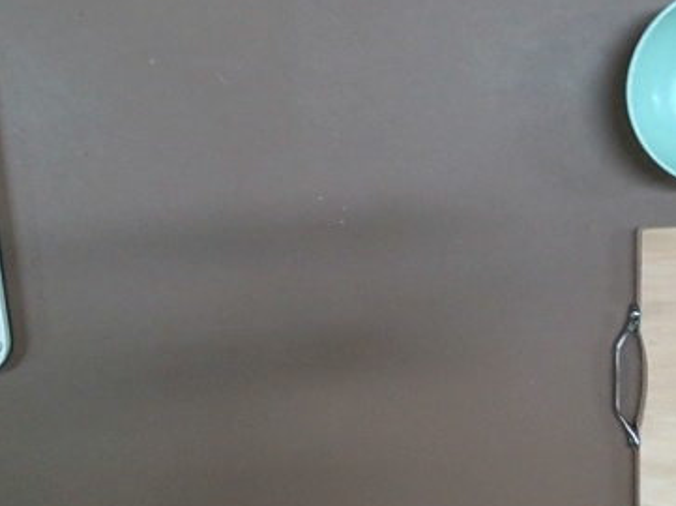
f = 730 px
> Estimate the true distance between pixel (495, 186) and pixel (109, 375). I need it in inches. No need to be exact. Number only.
14
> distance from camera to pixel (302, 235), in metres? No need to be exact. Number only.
0.57
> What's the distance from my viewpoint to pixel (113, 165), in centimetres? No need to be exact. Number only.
59
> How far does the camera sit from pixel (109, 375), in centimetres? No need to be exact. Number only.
62
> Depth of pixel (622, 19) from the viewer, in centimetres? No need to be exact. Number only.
51
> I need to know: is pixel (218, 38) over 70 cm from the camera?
No.
